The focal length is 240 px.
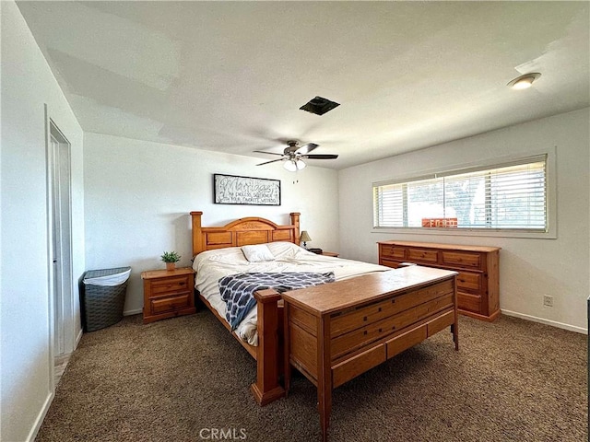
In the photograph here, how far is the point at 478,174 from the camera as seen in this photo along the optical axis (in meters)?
3.40

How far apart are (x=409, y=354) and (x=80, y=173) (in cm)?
418

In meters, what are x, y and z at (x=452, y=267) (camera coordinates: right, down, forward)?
(2.14, 0.63, 3.24)

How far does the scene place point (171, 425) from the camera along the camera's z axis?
58.9 inches

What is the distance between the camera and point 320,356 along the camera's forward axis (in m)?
1.38

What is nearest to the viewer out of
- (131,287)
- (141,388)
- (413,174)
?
(141,388)

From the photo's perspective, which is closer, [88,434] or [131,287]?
[88,434]

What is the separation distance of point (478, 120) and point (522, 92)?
60cm

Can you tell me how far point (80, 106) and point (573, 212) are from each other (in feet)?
17.6

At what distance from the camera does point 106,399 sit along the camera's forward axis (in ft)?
5.65

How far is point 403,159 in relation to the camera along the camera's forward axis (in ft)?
14.0

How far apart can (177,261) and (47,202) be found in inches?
79.5

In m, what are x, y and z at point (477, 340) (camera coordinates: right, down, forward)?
(1.90, 1.24, 2.48)

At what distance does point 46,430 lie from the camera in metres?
1.46

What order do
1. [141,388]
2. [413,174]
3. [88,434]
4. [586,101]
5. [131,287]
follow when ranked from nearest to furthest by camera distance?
[88,434] < [141,388] < [586,101] < [131,287] < [413,174]

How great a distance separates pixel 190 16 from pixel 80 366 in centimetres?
287

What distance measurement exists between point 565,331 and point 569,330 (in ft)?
0.17

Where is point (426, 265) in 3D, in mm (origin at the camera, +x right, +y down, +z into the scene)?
(1943, 661, 3523)

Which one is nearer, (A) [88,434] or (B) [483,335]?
(A) [88,434]

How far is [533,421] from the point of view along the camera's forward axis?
149 cm

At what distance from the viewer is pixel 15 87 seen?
4.31 ft

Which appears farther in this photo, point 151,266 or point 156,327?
point 151,266

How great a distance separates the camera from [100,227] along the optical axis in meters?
3.15
